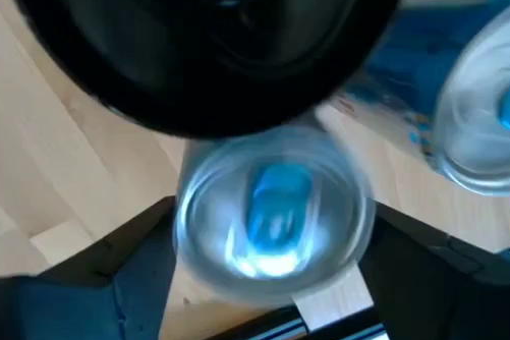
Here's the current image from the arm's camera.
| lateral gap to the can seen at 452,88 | right 40 millimeters |
